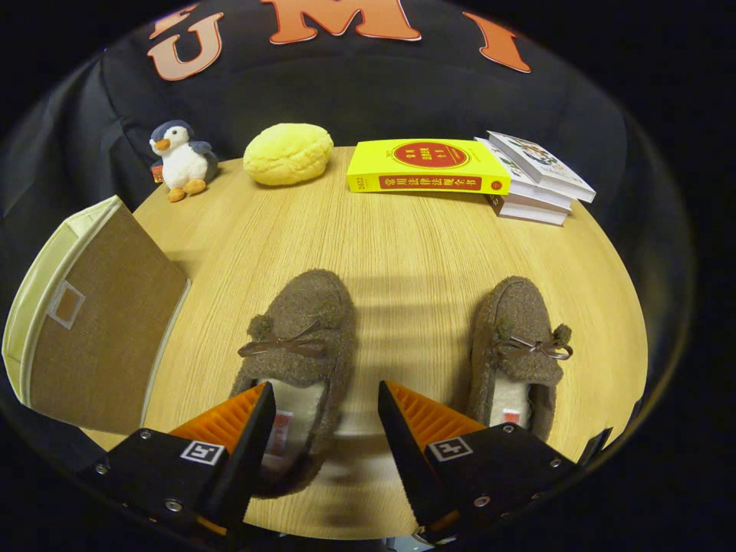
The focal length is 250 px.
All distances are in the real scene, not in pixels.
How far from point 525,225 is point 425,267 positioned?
0.739 feet

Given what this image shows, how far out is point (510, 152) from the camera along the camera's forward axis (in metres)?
0.402

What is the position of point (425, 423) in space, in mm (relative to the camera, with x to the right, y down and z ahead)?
(28, 73, 92)

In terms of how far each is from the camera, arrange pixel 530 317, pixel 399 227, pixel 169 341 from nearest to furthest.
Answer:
pixel 530 317 < pixel 169 341 < pixel 399 227

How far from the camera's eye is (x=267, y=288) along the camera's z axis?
0.281 meters

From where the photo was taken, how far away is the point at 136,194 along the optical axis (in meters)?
0.627

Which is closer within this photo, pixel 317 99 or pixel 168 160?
pixel 168 160

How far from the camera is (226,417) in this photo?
0.276 feet

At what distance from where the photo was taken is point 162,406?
0.176 m

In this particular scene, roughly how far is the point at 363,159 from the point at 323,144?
0.077 m

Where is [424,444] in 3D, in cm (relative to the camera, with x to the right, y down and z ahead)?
(2.5, 7.3, 7.5)

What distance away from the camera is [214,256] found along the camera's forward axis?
322mm

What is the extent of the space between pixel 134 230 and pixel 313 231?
0.781 ft

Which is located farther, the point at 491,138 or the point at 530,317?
the point at 491,138

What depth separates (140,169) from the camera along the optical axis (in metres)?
0.590

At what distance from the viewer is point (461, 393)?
7.81 inches

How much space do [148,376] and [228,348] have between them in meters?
0.125

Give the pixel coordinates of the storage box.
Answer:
(88,322)
